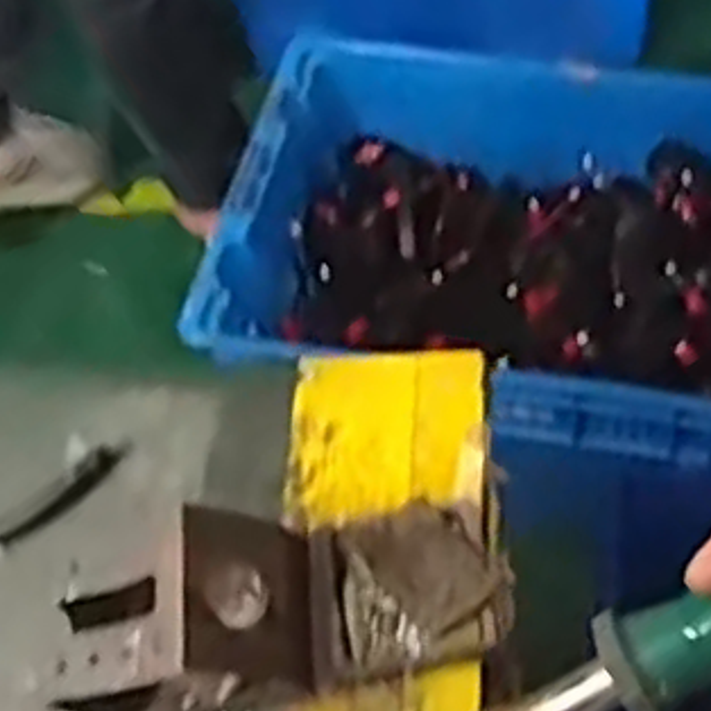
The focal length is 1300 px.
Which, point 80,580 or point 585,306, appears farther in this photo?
point 585,306

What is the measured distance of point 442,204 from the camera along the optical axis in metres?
1.396

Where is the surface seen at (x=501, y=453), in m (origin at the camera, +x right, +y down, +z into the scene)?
(0.133, 0.089, 1.169)

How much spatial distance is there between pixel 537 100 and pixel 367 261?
0.824ft

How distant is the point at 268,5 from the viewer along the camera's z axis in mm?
1703

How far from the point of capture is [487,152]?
1448mm

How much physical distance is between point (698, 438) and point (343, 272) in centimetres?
42.1

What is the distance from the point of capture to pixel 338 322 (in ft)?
4.421

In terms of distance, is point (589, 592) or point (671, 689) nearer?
point (671, 689)

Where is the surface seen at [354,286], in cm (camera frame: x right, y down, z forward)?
(0.0, -7.0, 135.2)

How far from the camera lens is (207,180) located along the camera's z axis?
152.4cm

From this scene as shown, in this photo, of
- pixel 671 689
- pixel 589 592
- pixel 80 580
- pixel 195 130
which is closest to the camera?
pixel 671 689

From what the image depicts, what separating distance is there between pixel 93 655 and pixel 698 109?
1005mm

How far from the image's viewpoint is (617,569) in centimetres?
115.9

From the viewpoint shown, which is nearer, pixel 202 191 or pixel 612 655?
pixel 612 655

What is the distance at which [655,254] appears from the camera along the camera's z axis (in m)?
1.255

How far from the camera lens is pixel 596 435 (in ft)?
3.802

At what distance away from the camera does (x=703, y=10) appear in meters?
2.175

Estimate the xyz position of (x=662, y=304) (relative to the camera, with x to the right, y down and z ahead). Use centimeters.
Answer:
(29.6, -5.0, 123.9)

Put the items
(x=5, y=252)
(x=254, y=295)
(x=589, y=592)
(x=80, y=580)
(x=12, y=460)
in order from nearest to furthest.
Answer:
1. (x=80, y=580)
2. (x=12, y=460)
3. (x=589, y=592)
4. (x=254, y=295)
5. (x=5, y=252)

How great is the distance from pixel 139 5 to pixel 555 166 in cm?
45.4

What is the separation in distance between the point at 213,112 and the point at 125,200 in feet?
0.863

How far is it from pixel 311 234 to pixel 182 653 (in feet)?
3.047
